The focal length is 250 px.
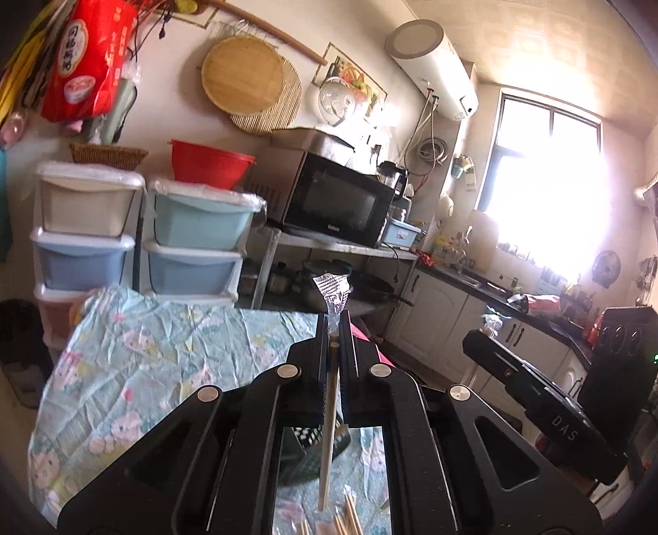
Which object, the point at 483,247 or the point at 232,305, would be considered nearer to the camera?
the point at 232,305

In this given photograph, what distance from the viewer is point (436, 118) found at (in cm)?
169.7

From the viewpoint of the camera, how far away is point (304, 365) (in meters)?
0.081

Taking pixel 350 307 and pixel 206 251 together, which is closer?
pixel 206 251

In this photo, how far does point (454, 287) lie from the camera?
4.844ft

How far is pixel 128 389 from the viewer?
276 millimetres

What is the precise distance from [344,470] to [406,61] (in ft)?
5.840

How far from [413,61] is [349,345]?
163.5 cm

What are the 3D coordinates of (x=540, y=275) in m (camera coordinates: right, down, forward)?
(1.666, 0.100, 1.478)

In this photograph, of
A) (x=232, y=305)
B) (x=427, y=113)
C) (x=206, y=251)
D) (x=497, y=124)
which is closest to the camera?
(x=206, y=251)

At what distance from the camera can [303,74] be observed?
3.117 feet

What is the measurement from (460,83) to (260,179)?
1.520m

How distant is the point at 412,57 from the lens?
1.049m

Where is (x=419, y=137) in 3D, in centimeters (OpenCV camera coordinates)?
(70.1, -96.1, 170.2)

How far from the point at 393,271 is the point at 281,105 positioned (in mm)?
1274

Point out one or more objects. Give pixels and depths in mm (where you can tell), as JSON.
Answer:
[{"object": "red colander", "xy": [210, 165], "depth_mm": 601}, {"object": "pale blue cartoon-print cloth", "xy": [144, 371], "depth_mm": 331}, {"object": "microwave", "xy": [337, 202], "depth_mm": 863}, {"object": "dark green mesh utensil basket", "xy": [309, 451]}]

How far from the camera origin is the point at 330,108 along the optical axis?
43.54 inches

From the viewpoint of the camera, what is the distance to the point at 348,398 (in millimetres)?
68
